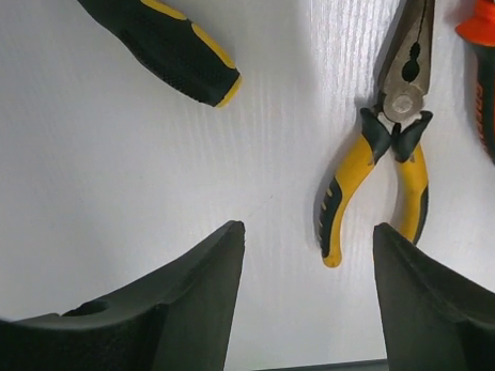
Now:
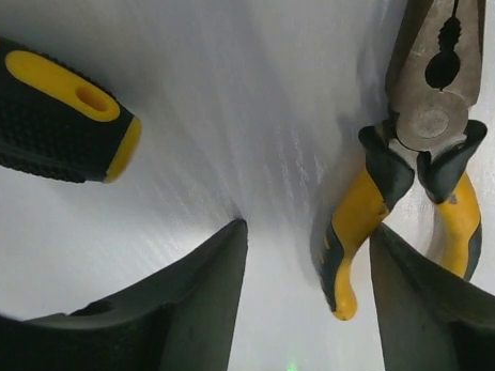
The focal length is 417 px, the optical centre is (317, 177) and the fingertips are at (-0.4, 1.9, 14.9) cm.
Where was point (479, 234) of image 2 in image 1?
[427, 193]
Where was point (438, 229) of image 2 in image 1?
[401, 186]
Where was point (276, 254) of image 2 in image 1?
[286, 193]
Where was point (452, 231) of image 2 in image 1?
[411, 187]
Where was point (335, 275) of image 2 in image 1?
[332, 219]
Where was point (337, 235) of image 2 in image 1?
[338, 183]
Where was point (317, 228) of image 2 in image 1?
[321, 180]
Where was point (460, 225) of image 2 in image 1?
[415, 182]
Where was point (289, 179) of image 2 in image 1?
[310, 136]
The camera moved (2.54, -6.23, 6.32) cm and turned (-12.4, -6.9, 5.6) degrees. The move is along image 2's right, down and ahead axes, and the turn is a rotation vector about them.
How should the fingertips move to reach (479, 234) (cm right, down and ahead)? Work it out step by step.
Same point in image 1: (427, 193)
Lens distortion: small
Corrected for the turn = (427, 193) rotated by (12.4, 6.9, -5.6) degrees = (482, 87)
Parallax in y = 87 − 234 = -147 px
Pixels from centre = 87 − 177 = -90 px
Depth = (focal length × move down − pixels from centre × move ahead) / parallax = (417 × (-6.23) − (-90) × 6.32) / (-147) = (-2597.91 − (-568.8)) / (-147) = -2029.11 / (-147) = 13.8 cm
Right of the camera = (x − centre x) × depth / focal length = (479 − 317) × 13.8 / 417 = 5.4 cm
Down from the camera = (y − centre y) × depth / focal length = (234 − 177) × 13.8 / 417 = 1.9 cm
Offset = (right, down, depth) − fingertips = (5.4, 1.9, 13.8) − (-0.4, 1.9, 14.9) = (5.8, 0.0, -1.1) cm
Between the fingers? no
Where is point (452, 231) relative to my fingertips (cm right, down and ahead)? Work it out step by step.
Same point in image 1: (411, 187)
Lens distortion: small
Corrected for the turn = (411, 187) rotated by (12.4, 6.9, -5.6) degrees = (464, 82)
Parallax in y = 82 − 231 = -149 px
Pixels from centre = 82 − 177 = -95 px
Depth = (focal length × move down − pixels from centre × move ahead) / parallax = (417 × (-6.23) − (-95) × 6.32) / (-149) = (-2597.91 − (-600.4)) / (-149) = -1997.51 / (-149) = 13.4 cm
Right of the camera = (x − centre x) × depth / focal length = (452 − 317) × 13.4 / 417 = 4.3 cm
Down from the camera = (y − centre y) × depth / focal length = (231 − 177) × 13.4 / 417 = 1.7 cm
Offset = (right, down, depth) − fingertips = (4.3, 1.7, 13.4) − (-0.4, 1.9, 14.9) = (4.7, -0.2, -1.5) cm
Between the fingers? maybe
